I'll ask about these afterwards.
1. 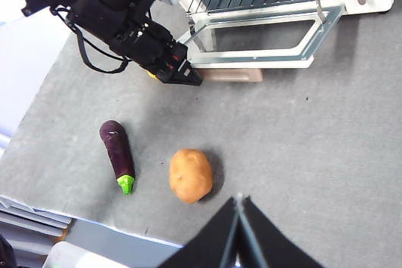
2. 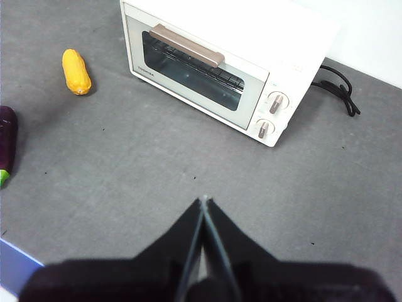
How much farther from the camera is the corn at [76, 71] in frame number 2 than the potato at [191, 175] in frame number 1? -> 12.2 cm
